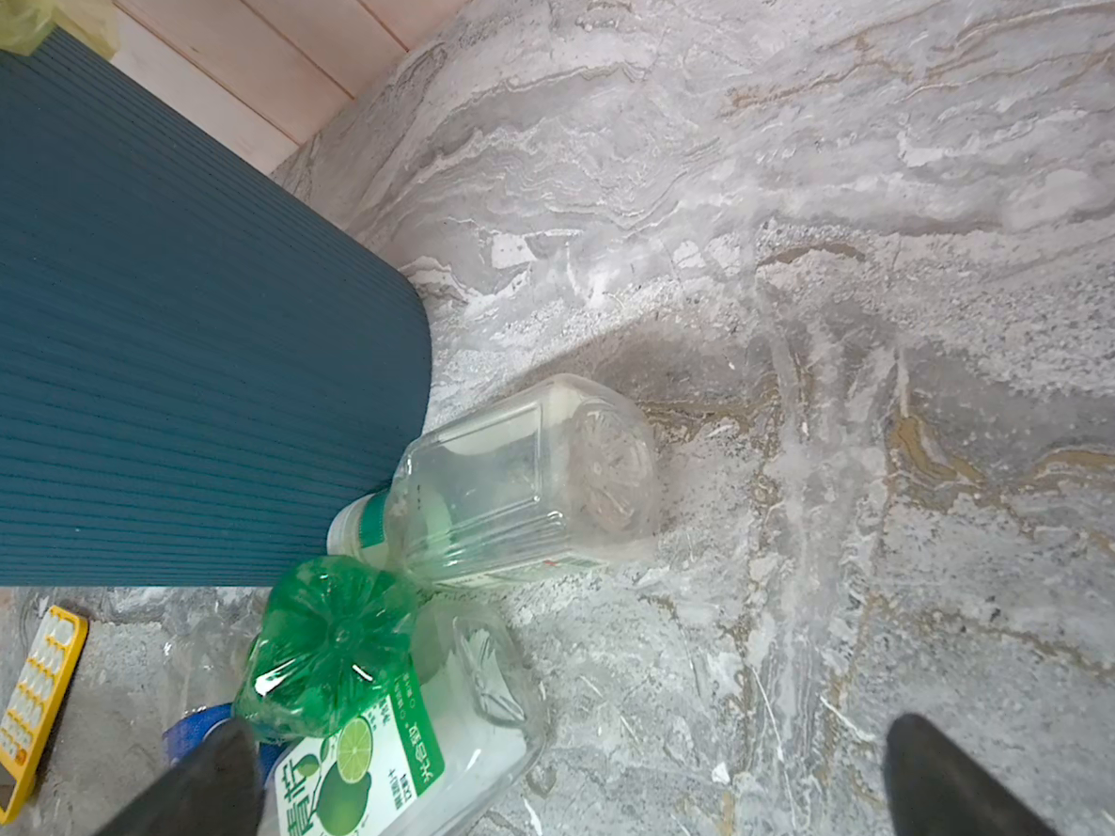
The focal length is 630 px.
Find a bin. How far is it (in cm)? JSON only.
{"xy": [2, 326], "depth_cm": 19.4}
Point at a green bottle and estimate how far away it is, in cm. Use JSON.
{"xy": [326, 647], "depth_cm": 21.6}
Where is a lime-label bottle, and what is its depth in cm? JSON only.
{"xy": [383, 806], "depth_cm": 23.2}
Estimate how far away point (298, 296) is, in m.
0.28
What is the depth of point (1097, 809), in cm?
15.5
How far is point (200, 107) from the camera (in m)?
0.55
